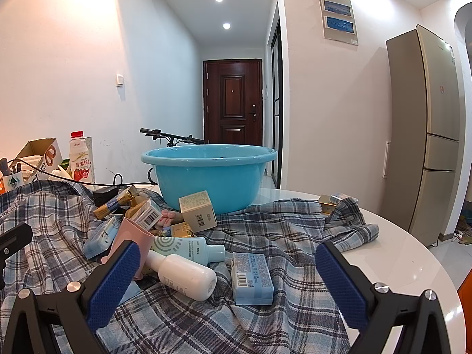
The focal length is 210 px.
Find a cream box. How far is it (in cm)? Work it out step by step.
Location: (198, 214)
Edges: (192, 193), (203, 230)
Span in pixels = √((203 − 192)² + (230 − 193)²) = 39 px
True span ≈ 6.4 cm
Depth = focal length × true span ÷ span in pixels = 210 × 6.4 ÷ 39 = 34.5 cm
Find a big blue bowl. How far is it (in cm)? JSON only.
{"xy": [208, 178], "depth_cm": 35.5}
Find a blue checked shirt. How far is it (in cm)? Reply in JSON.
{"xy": [193, 328], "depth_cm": 15.8}
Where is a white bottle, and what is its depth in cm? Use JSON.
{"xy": [183, 272], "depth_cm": 19.9}
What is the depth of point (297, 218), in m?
0.357
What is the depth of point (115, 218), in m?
0.307
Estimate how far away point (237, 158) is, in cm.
33.2
